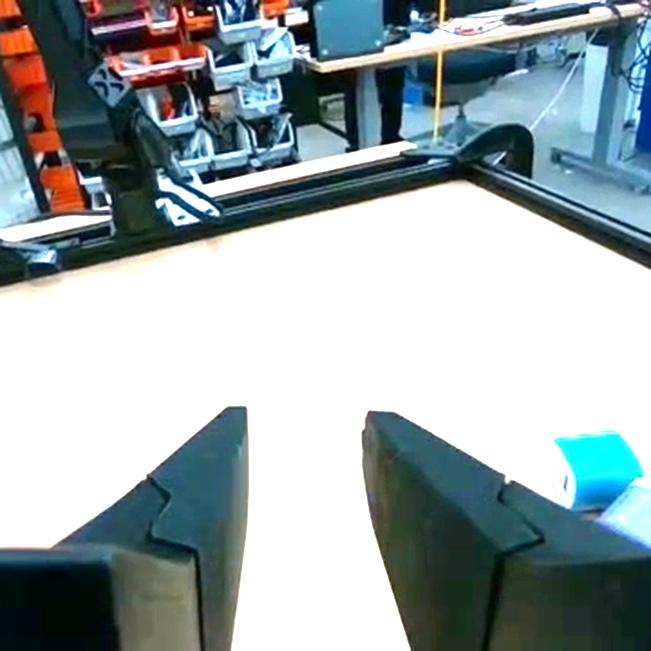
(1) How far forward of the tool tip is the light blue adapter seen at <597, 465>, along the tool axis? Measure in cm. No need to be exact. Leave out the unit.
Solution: 12
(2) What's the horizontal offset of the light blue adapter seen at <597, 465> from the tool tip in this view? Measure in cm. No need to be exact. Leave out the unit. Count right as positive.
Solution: 14
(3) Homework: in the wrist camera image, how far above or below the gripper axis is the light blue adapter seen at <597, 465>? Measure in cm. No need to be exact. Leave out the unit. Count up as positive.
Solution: -9
